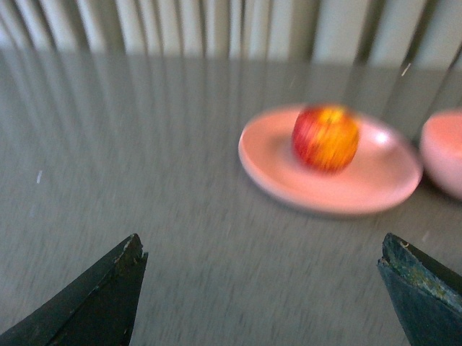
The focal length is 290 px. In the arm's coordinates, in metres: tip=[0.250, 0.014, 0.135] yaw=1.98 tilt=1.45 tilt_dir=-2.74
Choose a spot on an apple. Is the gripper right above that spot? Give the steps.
Apple: pixel (325, 138)
Going straight down, the gripper lands: below the image
Offset right in the image ≈ 0.087 m
Offset up in the image ≈ 0.183 m
Image right, in the arm's axes = (cos(yaw), sin(yaw)) = (cos(1.98), sin(1.98)) = (-0.398, 0.917)
Image up, in the arm's axes = (-sin(yaw), cos(yaw)) = (-0.917, -0.398)
Move = offset right * image right + offset up * image up = 0.087 * (-0.398, 0.917) + 0.183 * (-0.917, -0.398) = (-0.202, 0.007) m
Target = tip + move = (0.250, 0.014) + (-0.202, 0.007) = (0.048, 0.021) m
Length of the move = sqrt((-0.202)^2 + 0.007^2) = 0.202 m
Lined up (within 0.02 m)? 0.202 >= 0.02, so no
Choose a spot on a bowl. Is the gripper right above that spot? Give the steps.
Bowl: pixel (444, 151)
Going straight down, the gripper lands: below the image
Offset right in the image ≈ 0.198 m
Offset up in the image ≈ 0.166 m
Image right, in the arm's axes = (cos(yaw), sin(yaw)) = (cos(1.98), sin(1.98)) = (-0.398, 0.917)
Image up, in the arm's axes = (-sin(yaw), cos(yaw)) = (-0.917, -0.398)
Move = offset right * image right + offset up * image up = 0.198 * (-0.398, 0.917) + 0.166 * (-0.917, -0.398) = (-0.231, 0.115) m
Target = tip + move = (0.250, 0.014) + (-0.231, 0.115) = (0.019, 0.129) m
Length of the move = sqrt((-0.231)^2 + 0.115^2) = 0.258 m
Lined up (within 0.02 m)? 0.258 >= 0.02, so no
